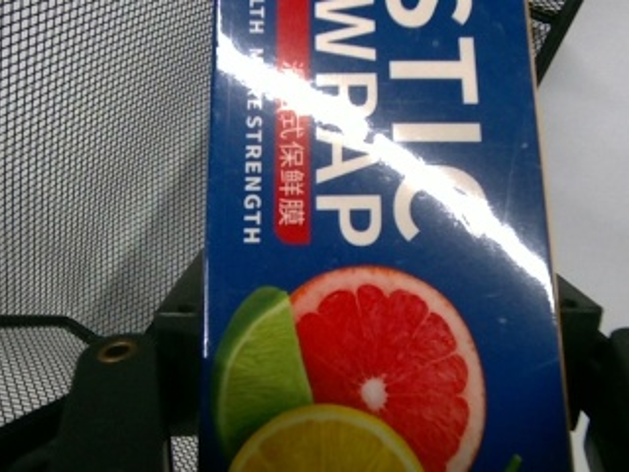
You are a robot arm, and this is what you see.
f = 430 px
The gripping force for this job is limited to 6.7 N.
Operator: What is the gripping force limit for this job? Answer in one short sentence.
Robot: The gripping force limit is 6.7 N.
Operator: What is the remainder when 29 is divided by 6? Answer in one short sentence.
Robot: The remainder is 5.
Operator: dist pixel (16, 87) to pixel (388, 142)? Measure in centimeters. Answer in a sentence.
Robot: The direct distance between pixel (16, 87) and pixel (388, 142) works out to 33.7 centimetres.
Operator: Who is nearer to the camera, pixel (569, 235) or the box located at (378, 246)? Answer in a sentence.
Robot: Looking at pixel (569, 235) and the box located at (378, 246), what sits nearer the lens is the box located at (378, 246).
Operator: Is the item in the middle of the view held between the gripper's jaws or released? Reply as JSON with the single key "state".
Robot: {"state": "held"}
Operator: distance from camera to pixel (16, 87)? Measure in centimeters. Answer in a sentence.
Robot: Pixel (16, 87) appears at a camera distance of 30.3 centimetres.
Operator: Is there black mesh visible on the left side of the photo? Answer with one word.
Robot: Yes
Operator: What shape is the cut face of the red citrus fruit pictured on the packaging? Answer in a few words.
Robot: Round, like a disc
